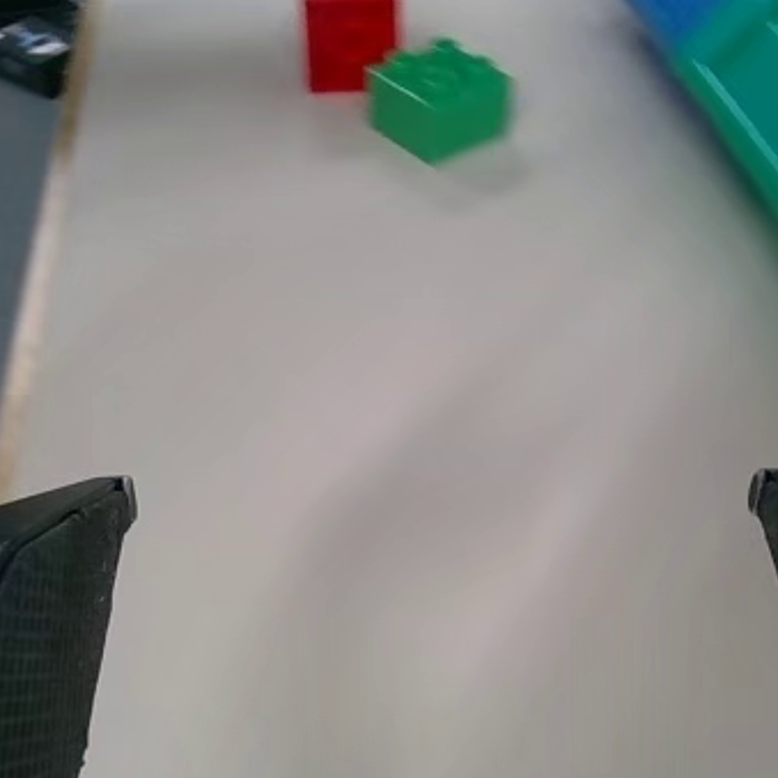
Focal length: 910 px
**Question:** How wide is the small green studded plastic brick located at [434, 99] from the gripper's point of view? Measure in cm. A rough figure will do. Return JSON.
**Answer:** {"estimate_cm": 4}

**Question:** What is the Euclidean distance between the small red block located at [349, 8] and the small green studded plastic brick located at [434, 99]? Measure in cm. A rough figure will do. Return JSON.
**Answer:** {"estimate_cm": 5}

**Question:** What's the distance to the small red block located at [349, 8] from the camera position? Measure in cm. A rough figure will do. Return JSON.
**Answer:** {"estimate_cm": 29}

